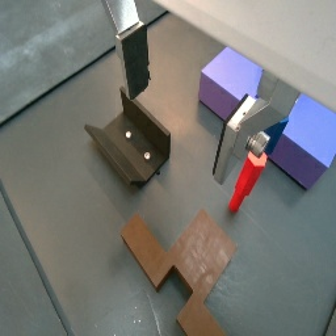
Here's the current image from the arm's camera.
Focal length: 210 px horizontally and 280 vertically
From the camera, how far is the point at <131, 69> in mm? In this image, the depth of the point at <131, 69> is roughly 157 mm.
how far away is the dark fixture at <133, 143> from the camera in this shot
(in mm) The dark fixture at <133, 143> appears at a camera distance of 366 mm.
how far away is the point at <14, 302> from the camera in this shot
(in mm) The point at <14, 302> is at a depth of 237 mm.
